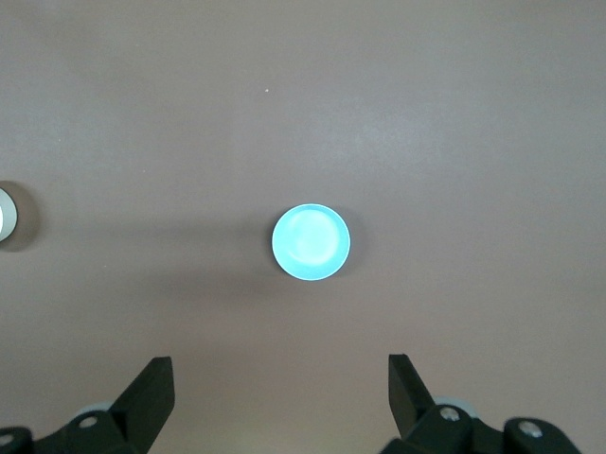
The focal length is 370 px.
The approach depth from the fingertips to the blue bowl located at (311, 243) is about 0.44 m.
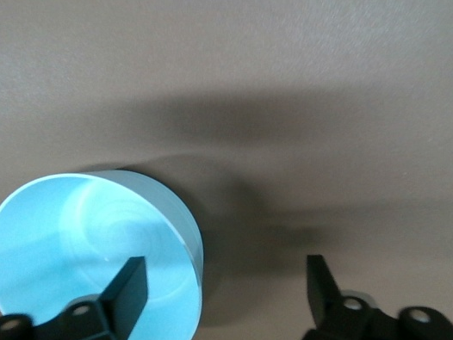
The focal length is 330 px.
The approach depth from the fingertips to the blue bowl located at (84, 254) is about 0.05 m.
